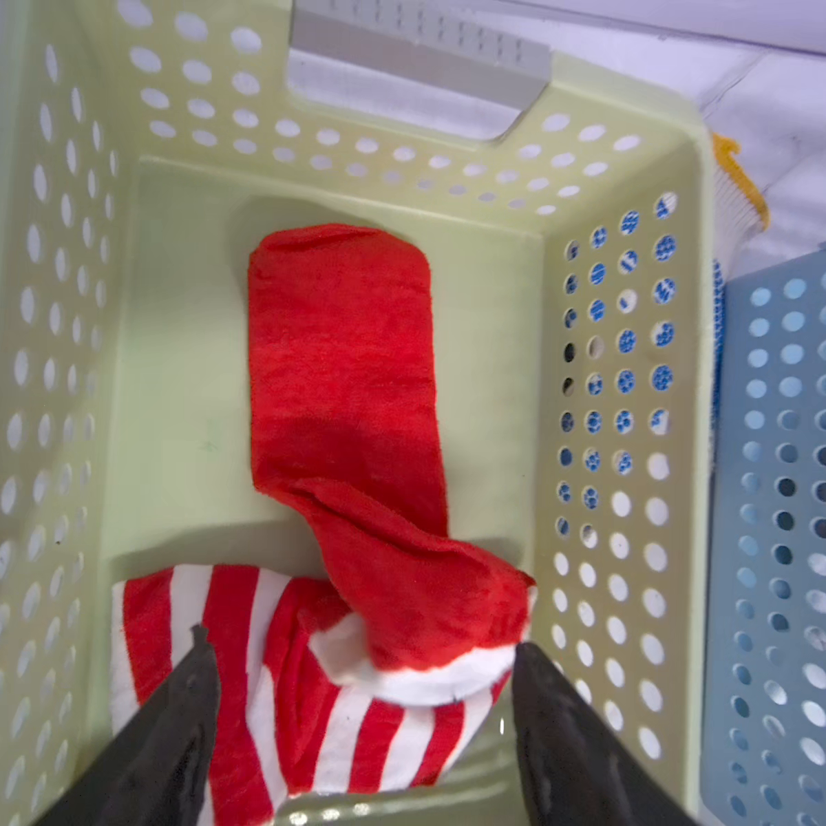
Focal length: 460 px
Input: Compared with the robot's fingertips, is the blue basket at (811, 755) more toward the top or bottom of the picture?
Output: Bottom.
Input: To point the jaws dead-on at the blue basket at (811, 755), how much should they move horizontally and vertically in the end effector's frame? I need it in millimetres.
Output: Right by 189mm; down by 127mm.
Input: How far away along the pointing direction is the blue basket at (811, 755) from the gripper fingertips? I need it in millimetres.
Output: About 52mm.
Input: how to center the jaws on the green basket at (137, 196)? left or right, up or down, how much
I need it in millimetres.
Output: Left by 94mm; up by 74mm.
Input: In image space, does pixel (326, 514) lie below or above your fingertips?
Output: Above.
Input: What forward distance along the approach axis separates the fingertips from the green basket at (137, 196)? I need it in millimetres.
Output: About 138mm.
